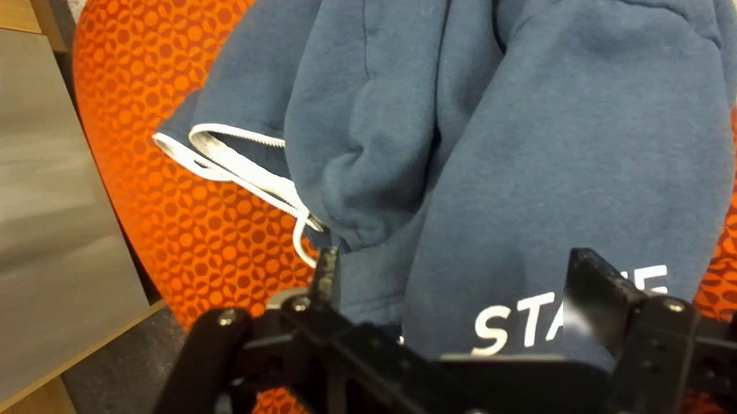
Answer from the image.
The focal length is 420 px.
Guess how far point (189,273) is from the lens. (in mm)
391 mm.
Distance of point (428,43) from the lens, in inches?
9.0 in.
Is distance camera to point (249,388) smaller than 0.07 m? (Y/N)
N.
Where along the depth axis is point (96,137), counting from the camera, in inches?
15.4 in.
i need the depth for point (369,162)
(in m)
0.212 m.
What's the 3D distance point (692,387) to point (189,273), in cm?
37.6 cm.
